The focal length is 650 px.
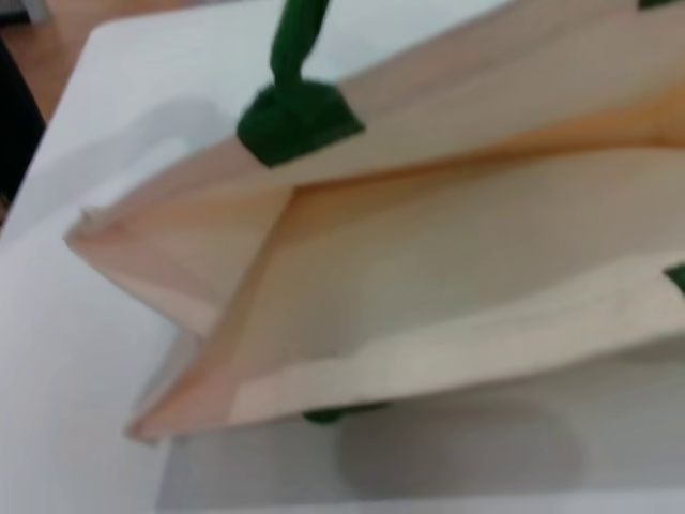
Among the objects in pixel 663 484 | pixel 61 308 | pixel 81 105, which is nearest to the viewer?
pixel 663 484

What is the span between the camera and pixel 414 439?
278 millimetres

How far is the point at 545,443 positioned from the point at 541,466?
1.1 centimetres

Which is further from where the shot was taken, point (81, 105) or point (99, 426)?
point (81, 105)

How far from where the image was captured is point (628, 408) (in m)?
0.29

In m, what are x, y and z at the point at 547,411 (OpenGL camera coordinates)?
(0.087, -0.068, -0.289)

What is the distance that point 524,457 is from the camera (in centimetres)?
27.3

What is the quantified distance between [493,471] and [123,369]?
0.18 meters

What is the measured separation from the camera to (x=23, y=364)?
0.33 metres

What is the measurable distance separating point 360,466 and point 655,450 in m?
0.12

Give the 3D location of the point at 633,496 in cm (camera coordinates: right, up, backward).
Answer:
(11.1, -9.3, -25.7)

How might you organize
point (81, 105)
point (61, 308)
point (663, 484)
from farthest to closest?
point (81, 105) → point (61, 308) → point (663, 484)

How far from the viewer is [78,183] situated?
17.71 inches

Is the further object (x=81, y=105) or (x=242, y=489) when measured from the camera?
(x=81, y=105)

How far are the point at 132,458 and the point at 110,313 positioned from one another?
0.317 ft

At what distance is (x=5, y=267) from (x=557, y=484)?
1.069 ft

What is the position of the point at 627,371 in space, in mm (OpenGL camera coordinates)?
(126, -51, -296)

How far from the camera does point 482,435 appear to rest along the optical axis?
0.28 metres

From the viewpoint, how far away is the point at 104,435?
29.5cm

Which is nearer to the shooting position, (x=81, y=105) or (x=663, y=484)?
(x=663, y=484)

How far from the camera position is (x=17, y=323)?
13.88 inches

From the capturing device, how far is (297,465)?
0.901 ft

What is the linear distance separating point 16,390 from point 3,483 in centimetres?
5.2
